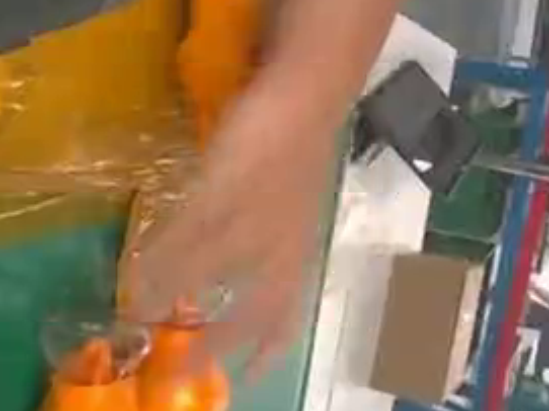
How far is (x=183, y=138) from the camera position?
60.8cm

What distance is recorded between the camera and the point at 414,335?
1312mm

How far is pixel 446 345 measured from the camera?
4.270 ft

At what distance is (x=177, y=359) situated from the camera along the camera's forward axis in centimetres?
55.7
